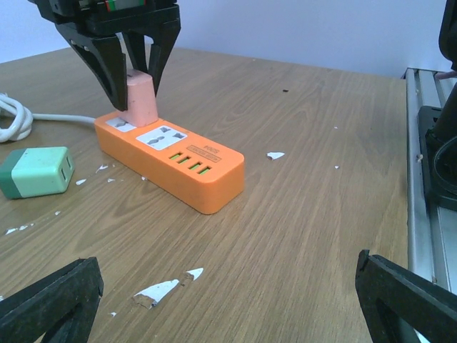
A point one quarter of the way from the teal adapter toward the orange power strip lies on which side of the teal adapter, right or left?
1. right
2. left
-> 1
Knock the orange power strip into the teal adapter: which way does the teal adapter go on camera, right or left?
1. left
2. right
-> 1
